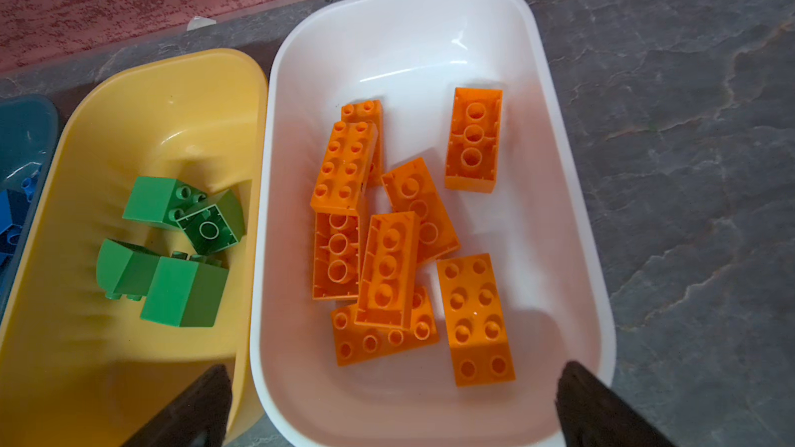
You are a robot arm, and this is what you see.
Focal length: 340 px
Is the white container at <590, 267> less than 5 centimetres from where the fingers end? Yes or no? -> No
